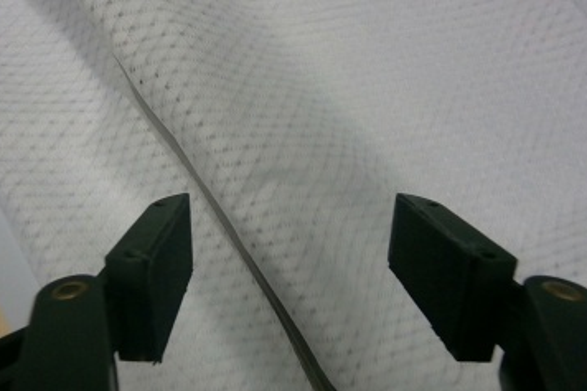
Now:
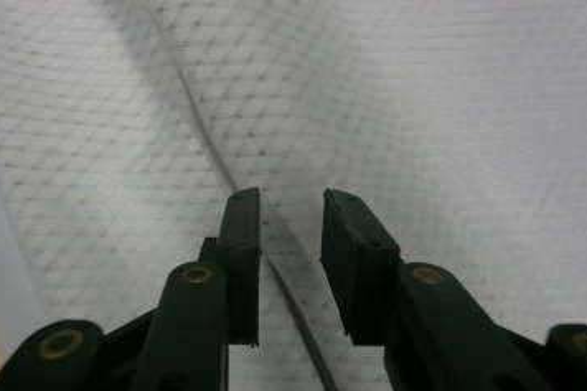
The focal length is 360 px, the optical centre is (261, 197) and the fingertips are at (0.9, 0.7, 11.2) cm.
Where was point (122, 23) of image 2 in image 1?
[64, 25]
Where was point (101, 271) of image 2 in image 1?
[81, 234]
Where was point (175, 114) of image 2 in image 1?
[125, 100]
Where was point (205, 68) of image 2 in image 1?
[131, 46]
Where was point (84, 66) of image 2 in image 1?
[38, 61]
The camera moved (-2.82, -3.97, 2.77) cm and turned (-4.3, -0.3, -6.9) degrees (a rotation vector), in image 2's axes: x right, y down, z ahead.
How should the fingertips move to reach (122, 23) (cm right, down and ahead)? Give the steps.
In image 1: (64, 25)
Lens distortion: small
With the camera's turn undone = (64, 25) rotated by (4.3, 0.3, 6.9) degrees = (83, -33)
Parallax in y = -33 − 23 = -56 px
Pixels from centre = -33 − 197 = -230 px
Depth = (focal length × move down − pixels from centre × move ahead) / parallax = (360 × (-3.97) − (-230) × 2.77) / (-56) = (-1429.2 − (-637.1)) / (-56) = -792.1 / (-56) = 14.1 cm
Right of the camera = (x − centre x) × depth / focal length = (122 − 261) × 14.1 / 360 = -5.4 cm
Down from the camera = (y − centre y) × depth / focal length = (23 − 197) × 14.1 / 360 = -6.8 cm
From the fingertips = (right, down, depth) − fingertips = (-5.4, -6.8, 14.1) − (0.9, 0.7, 11.2) = (-6.3, -7.5, 2.9) cm
Would closing now pinch that exact spot? no
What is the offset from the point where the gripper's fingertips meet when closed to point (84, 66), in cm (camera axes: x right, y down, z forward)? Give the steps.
In image 1: (38, 61)
Lens distortion: small
With the camera's turn undone = (38, 61) rotated by (4.3, 0.3, 6.9) degrees = (53, 3)
Parallax in y = 3 − 66 = -63 px
Pixels from centre = 3 − 197 = -194 px
Depth = (focal length × move down − pixels from centre × move ahead) / parallax = (360 × (-3.97) − (-194) × 2.77) / (-63) = (-1429.2 − (-537.38)) / (-63) = -891.82 / (-63) = 14.2 cm
Right of the camera = (x − centre x) × depth / focal length = (84 − 261) × 14.2 / 360 = -7.0 cm
Down from the camera = (y − centre y) × depth / focal length = (66 − 197) × 14.2 / 360 = -5.2 cm
From the fingertips = (right, down, depth) − fingertips = (-7.0, -5.2, 14.2) − (0.9, 0.7, 11.2) = (-7.9, -5.9, 3.0) cm
Would closing now pinch that exact spot? no
